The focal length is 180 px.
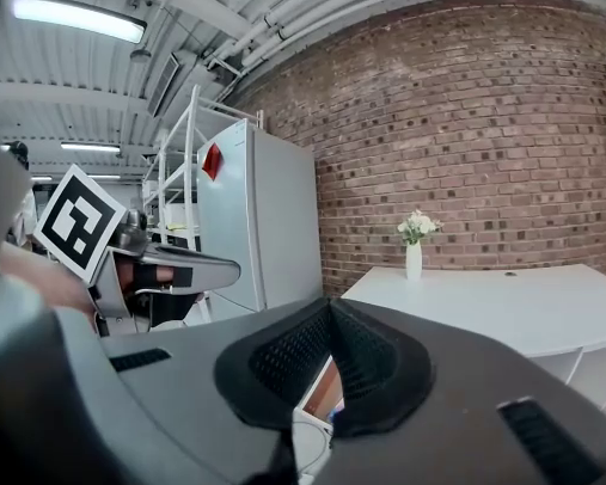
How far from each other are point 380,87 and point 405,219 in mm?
814

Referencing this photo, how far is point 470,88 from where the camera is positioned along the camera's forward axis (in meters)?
0.47

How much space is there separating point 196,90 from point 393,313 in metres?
1.52

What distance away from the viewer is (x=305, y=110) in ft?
3.71

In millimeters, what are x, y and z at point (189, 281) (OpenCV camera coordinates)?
(-105, 38, 159)

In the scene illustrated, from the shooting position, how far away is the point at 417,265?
0.73m

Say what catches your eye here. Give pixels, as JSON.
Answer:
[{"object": "drawer", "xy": [322, 384]}]

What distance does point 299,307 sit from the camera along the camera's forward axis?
10.2cm

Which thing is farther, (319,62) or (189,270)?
(319,62)

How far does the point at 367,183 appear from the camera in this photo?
0.96 meters

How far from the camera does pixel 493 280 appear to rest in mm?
540

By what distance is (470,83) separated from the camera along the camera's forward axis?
45.8cm

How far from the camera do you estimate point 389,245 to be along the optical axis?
0.95 metres

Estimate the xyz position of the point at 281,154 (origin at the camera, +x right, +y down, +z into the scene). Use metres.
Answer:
(-0.119, -0.438, 0.850)

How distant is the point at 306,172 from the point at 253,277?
66.4 centimetres

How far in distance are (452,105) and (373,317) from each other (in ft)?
3.68

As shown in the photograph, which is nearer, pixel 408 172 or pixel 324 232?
pixel 408 172

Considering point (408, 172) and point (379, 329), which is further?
point (408, 172)
